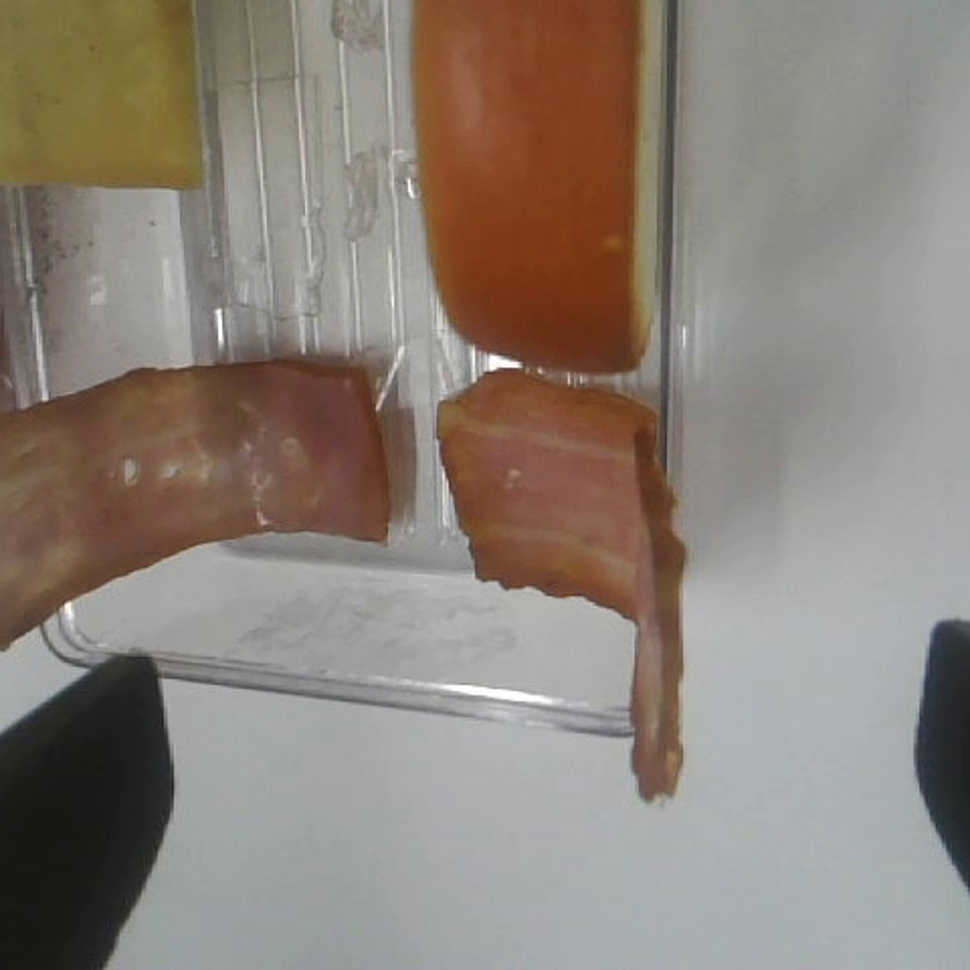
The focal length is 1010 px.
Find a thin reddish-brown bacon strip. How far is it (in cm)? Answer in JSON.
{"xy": [61, 496], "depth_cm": 20.1}
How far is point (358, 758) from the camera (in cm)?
25.5
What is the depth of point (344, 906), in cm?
26.7
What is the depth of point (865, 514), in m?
0.205
